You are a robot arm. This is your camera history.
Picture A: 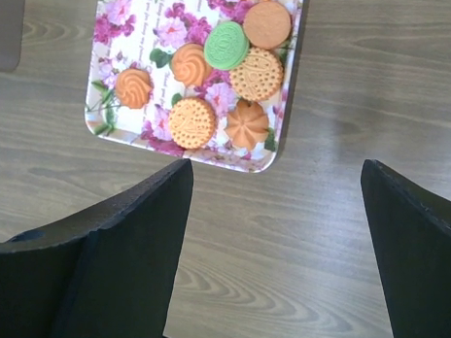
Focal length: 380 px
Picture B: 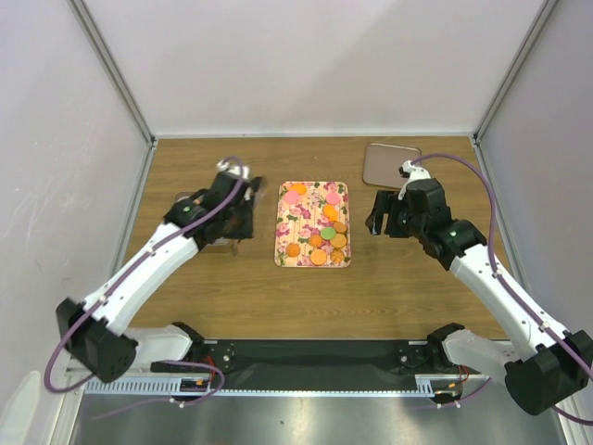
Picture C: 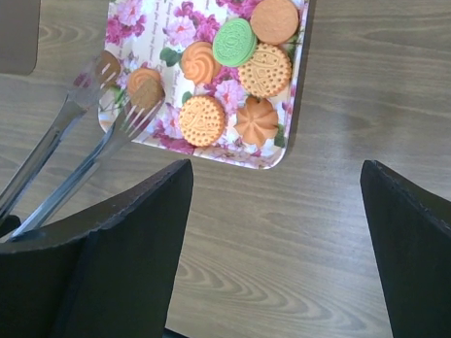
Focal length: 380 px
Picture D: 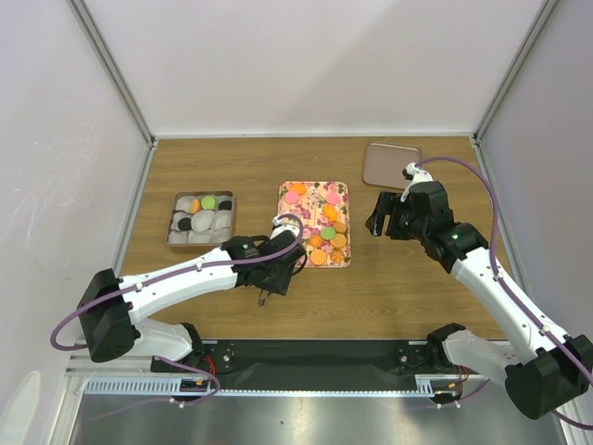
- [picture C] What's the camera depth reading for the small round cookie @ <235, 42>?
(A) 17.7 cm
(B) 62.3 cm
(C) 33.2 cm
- (C) 33.2 cm
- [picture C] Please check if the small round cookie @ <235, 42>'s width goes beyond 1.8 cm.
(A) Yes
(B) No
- (A) Yes
